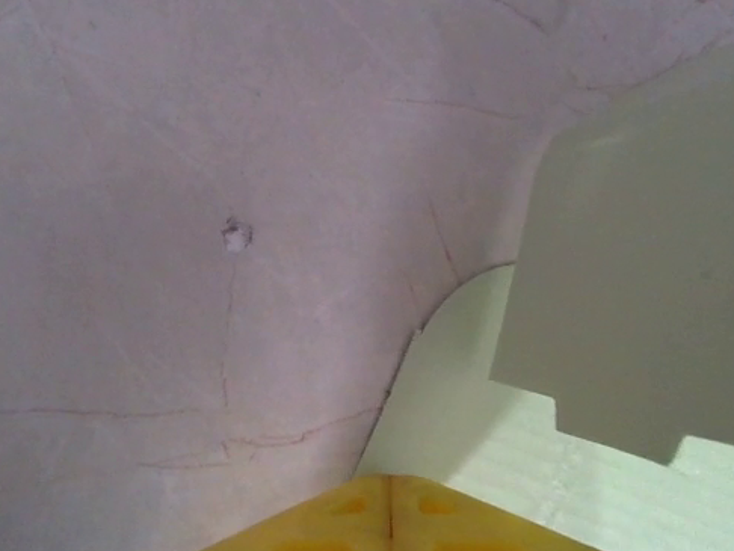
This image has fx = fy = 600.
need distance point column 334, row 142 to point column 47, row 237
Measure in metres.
0.041 metres.
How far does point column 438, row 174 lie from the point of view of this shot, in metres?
0.095 metres.
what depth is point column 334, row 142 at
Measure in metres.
0.089 metres.
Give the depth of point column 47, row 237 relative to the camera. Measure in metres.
0.077 metres.
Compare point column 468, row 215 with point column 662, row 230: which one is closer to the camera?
Point column 662, row 230.
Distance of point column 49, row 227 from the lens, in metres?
0.077 metres.
